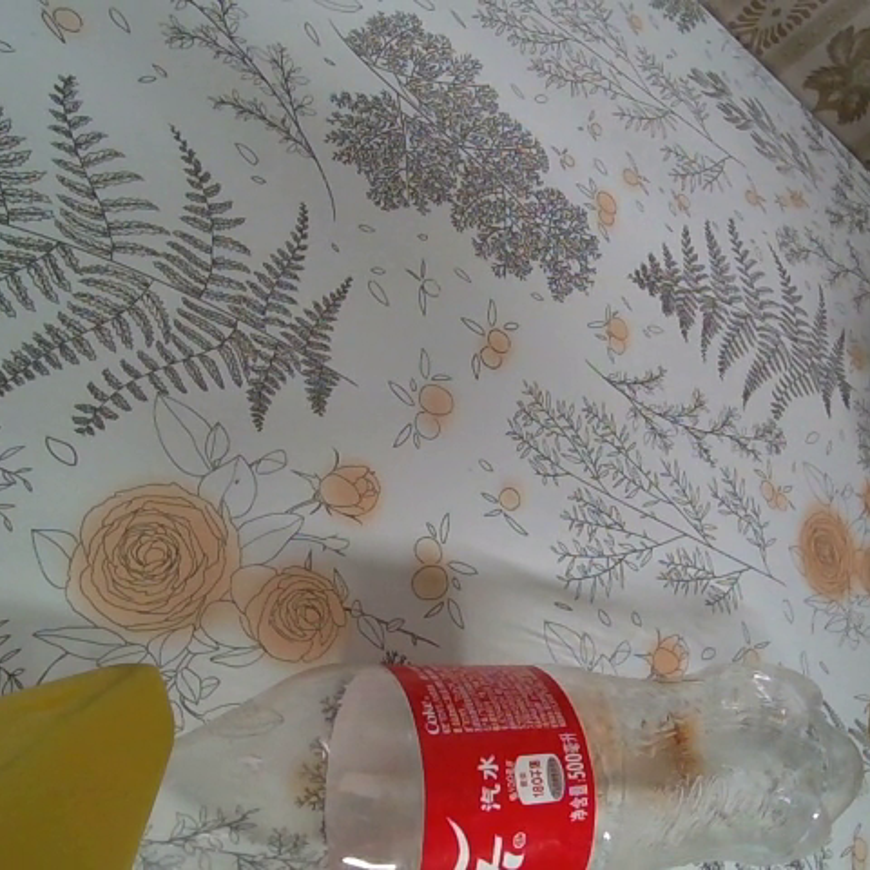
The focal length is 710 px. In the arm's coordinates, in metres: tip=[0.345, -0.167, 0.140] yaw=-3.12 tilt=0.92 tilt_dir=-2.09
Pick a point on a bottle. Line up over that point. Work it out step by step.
Bottle: pixel (394, 769)
Spot straight below the gripper: (263, 677)
Error right in the picture ≈ 0.018 m
Error up in the picture ≈ -0.019 m
Picture right, in the arm's axes = (cos(yaw), sin(yaw)) = (cos(-3.12), sin(-3.12)) = (-1.000, -0.022)
Picture up, in the arm's axes = (-sin(yaw), cos(yaw)) = (0.022, -1.000)
Move = error right * picture right + error up * picture up = 0.018 * (-1.000, -0.022) + (-0.019) * (0.022, -1.000) = (-0.018, 0.019) m
Goal = tip + move = (0.345, -0.167) + (-0.018, 0.019) = (0.327, -0.148) m
Distance to move = sqrt((-0.018)^2 + 0.019^2) = 0.026 m
Lined up before the move (within 0.02 m)? 0.026 >= 0.02, so no
